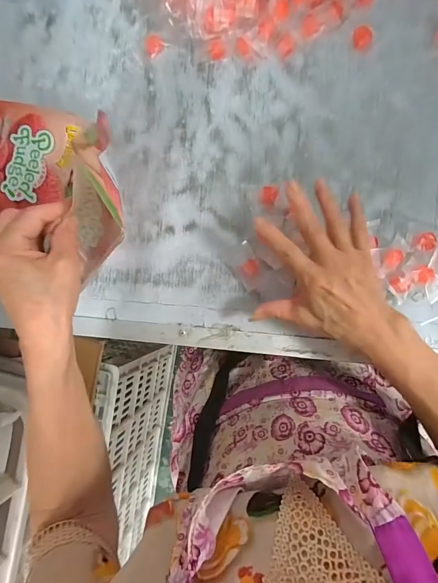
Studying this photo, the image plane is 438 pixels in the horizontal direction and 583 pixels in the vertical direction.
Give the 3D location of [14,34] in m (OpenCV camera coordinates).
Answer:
(-0.290, -0.364, 0.453)

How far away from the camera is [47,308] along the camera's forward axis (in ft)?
0.831

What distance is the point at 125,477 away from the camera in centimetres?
81.1

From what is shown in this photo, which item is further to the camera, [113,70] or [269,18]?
[113,70]

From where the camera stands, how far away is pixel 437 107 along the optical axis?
1.197ft

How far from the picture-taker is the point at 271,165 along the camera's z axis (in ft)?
1.306

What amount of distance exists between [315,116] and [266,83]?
75 millimetres

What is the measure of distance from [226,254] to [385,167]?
0.698ft

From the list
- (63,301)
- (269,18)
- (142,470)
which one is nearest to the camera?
(63,301)

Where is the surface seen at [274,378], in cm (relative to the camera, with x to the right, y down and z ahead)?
(7.0, 11.1, 40.5)

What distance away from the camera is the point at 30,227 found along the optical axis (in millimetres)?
259

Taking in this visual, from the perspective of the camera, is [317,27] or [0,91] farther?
[0,91]

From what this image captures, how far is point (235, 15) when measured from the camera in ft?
1.251

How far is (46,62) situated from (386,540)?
2.097ft

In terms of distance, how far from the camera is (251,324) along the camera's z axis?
394 millimetres

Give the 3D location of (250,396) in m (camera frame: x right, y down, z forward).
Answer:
(0.039, 0.130, 0.398)

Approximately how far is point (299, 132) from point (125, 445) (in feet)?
2.501

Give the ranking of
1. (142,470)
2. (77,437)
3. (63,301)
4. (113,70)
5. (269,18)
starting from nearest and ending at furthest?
(63,301) < (77,437) < (269,18) < (113,70) < (142,470)

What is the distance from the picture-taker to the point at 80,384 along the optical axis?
0.304m

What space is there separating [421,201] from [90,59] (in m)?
0.469

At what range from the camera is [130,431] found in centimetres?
79.1

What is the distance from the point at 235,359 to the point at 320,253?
214 millimetres

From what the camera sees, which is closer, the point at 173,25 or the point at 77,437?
the point at 77,437
